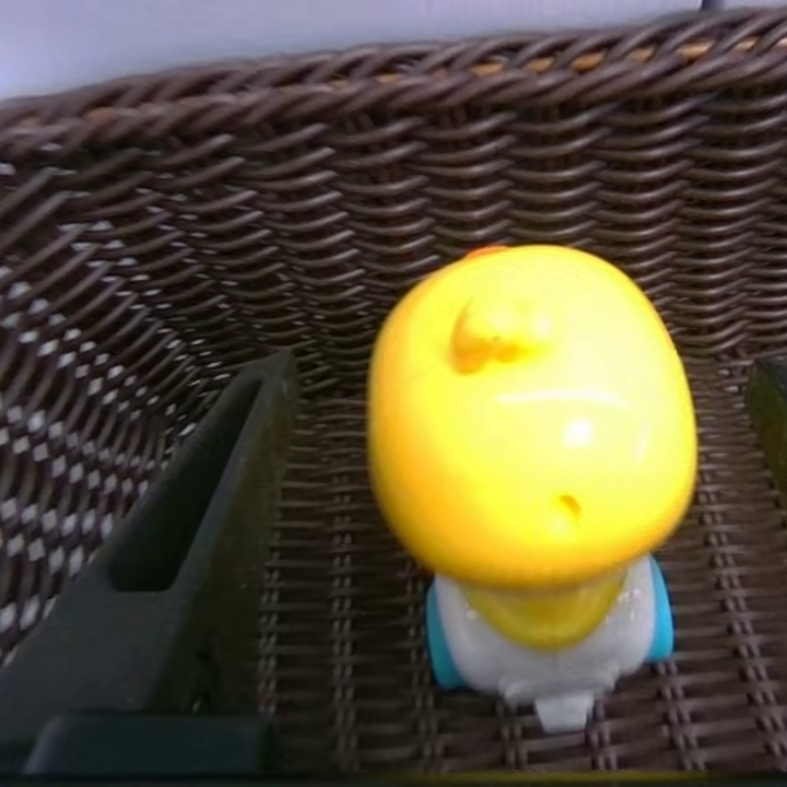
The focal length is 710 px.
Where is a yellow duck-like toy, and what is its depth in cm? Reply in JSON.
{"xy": [532, 411], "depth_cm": 8.9}
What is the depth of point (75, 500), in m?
0.177
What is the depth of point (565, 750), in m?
0.178
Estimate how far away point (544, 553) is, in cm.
9.3
